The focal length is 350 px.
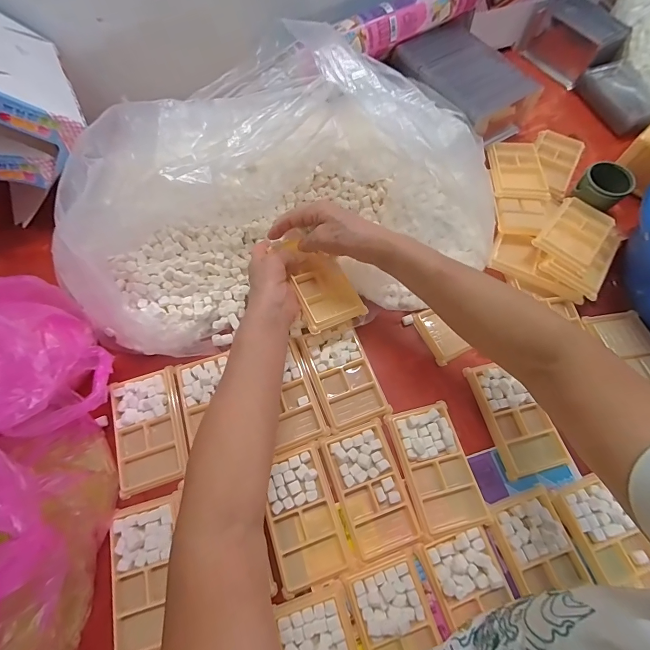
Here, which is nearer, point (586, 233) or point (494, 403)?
point (494, 403)

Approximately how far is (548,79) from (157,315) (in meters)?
0.863

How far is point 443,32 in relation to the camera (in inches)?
25.95

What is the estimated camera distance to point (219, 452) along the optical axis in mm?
289

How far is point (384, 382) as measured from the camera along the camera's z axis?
46.5cm

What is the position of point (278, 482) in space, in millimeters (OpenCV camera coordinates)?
(-54, 181, 407)

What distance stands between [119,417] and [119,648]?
9.01 inches

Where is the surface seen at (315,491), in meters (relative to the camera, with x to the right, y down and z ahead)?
(-0.011, 0.189, 0.403)

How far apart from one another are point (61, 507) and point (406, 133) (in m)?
0.520

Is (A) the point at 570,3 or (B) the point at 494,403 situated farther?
(A) the point at 570,3

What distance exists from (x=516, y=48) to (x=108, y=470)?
103.6cm

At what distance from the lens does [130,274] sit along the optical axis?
465 millimetres

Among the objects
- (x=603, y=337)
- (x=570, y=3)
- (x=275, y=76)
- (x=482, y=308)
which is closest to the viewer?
(x=482, y=308)

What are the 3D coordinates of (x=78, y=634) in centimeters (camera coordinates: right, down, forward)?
(-24.5, 30.9, 35.3)

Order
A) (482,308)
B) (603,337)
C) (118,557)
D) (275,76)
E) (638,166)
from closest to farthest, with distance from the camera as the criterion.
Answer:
(482,308) → (118,557) → (275,76) → (603,337) → (638,166)

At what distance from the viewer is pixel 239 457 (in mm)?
291

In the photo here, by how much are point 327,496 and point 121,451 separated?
25.1cm

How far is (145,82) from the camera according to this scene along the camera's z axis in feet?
1.938

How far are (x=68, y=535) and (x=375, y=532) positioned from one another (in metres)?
0.314

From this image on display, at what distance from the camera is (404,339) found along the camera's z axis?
0.492 m

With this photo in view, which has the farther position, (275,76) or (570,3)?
(570,3)

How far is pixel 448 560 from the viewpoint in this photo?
0.377 m

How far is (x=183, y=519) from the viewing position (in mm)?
269
